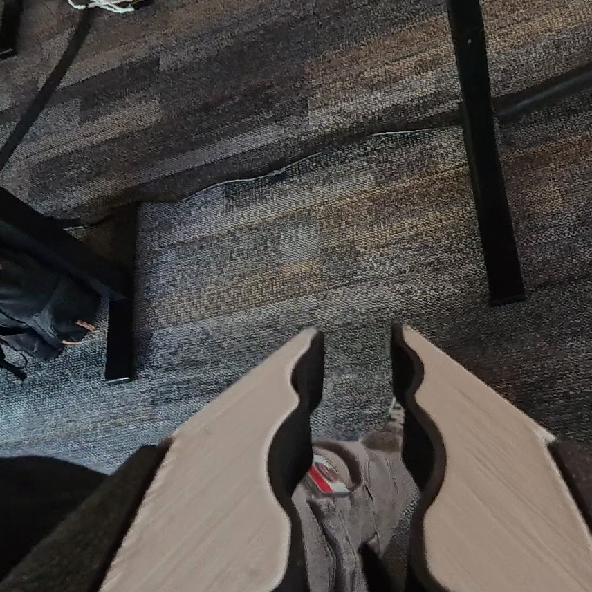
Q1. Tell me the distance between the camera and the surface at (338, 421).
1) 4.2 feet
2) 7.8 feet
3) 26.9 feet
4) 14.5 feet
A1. 1

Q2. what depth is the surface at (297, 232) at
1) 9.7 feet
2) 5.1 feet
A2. 2

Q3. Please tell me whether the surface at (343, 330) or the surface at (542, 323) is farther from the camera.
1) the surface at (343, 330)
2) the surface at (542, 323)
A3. 1

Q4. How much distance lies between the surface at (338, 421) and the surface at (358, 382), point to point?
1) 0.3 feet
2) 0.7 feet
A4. 1

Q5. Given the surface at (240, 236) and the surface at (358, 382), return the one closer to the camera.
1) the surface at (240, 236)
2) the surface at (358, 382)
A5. 2

